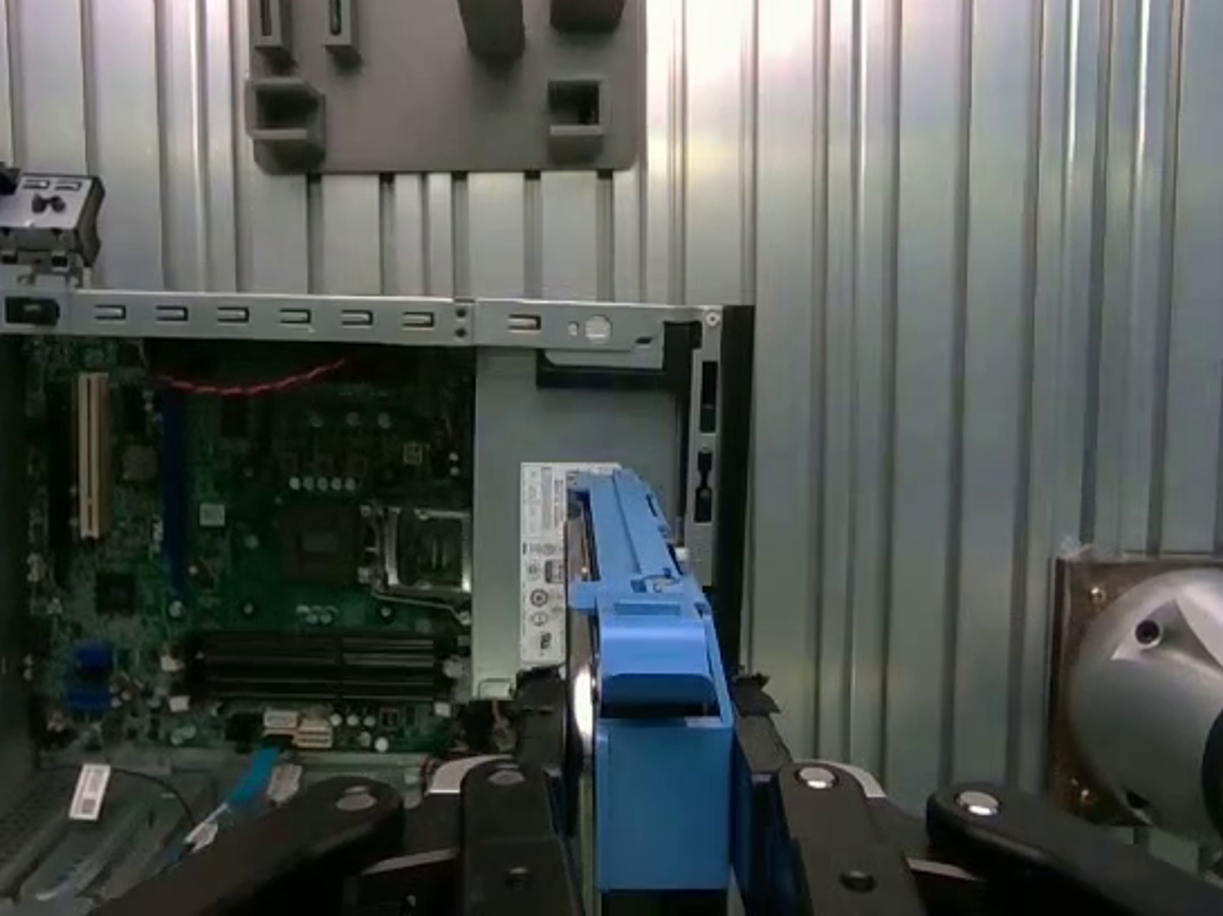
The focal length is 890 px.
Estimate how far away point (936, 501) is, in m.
0.503
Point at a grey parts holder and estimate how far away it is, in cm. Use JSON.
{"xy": [449, 50], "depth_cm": 47.3}
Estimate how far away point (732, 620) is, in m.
0.329
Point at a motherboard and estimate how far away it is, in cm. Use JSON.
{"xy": [250, 510], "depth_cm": 47.5}
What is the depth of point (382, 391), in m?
0.471
